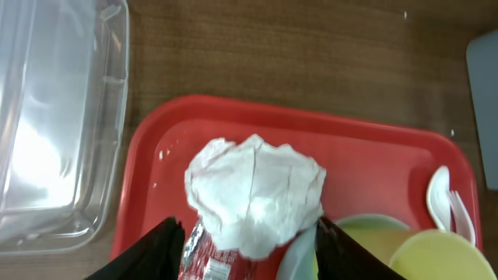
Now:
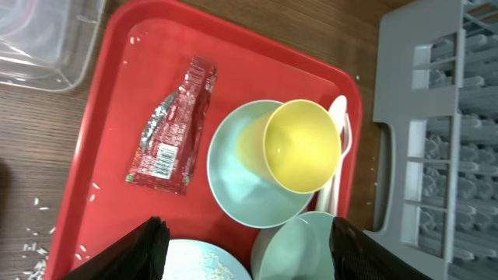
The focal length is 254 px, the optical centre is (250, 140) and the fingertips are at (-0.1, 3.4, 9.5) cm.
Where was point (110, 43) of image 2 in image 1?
[135, 164]
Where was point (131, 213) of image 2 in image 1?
out of view
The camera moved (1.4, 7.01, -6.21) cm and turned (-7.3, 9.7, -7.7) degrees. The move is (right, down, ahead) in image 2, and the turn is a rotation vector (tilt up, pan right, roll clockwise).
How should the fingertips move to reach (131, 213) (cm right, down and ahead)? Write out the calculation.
Same point in image 1: out of view, so can't triangulate
Depth ≈ 23.3 cm
Right of the camera = (x − centre x) × depth / focal length = (131 − 250) × 23.3 / 254 = -10.9 cm
Down from the camera = (y − centre y) × depth / focal length = (213 − 140) × 23.3 / 254 = 6.7 cm
From the fingertips = (right, down, depth) − fingertips = (-10.9, 6.7, 23.3) − (-0.1, 3.4, 9.5) = (-10.8, 3.3, 13.8) cm
Would closing now pinch that exact spot? no
